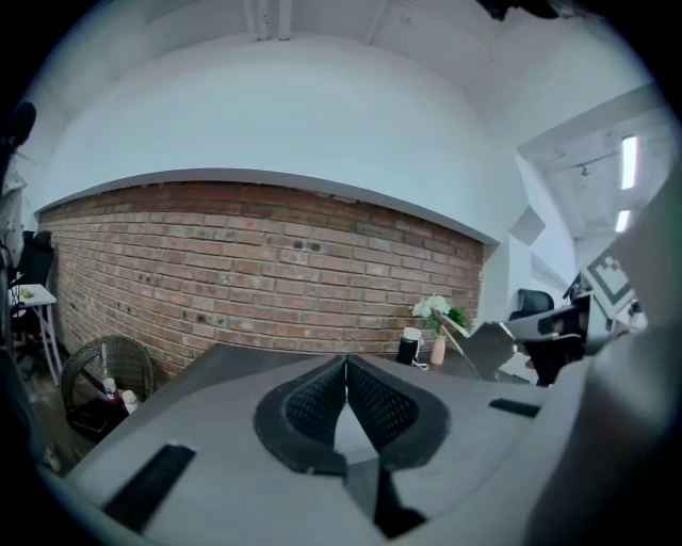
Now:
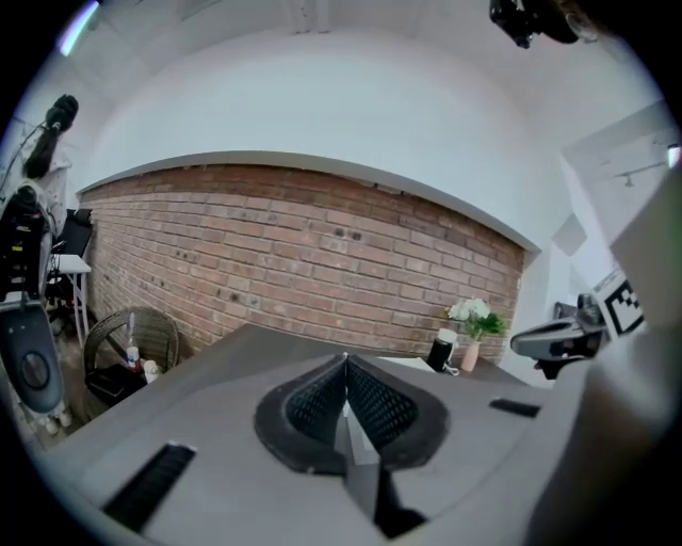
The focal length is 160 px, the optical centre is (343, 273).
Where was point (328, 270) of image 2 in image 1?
[290, 282]
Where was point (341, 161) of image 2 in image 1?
[294, 175]
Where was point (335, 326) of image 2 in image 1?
[303, 337]
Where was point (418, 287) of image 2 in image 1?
[380, 290]
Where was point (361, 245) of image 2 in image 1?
[321, 255]
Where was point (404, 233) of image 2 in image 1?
[362, 239]
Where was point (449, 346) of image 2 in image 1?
[414, 343]
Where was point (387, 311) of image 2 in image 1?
[352, 317]
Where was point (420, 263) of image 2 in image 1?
[380, 267]
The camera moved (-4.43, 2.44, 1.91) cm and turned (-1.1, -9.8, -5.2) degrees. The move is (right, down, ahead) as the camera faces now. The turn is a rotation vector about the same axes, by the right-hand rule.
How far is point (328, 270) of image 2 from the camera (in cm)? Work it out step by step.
In image 1: (290, 282)
Lens distortion: small
Corrected for the turn = (290, 282) rotated by (1.1, 9.8, 5.2) degrees = (319, 275)
Disparity in x = 319 - 328 = -9 px, too small to triangulate
Depth ≈ 63.1 cm
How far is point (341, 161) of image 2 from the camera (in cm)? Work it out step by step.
In image 1: (294, 175)
Lens distortion: too large to triangulate
Depth ≈ 49.5 cm
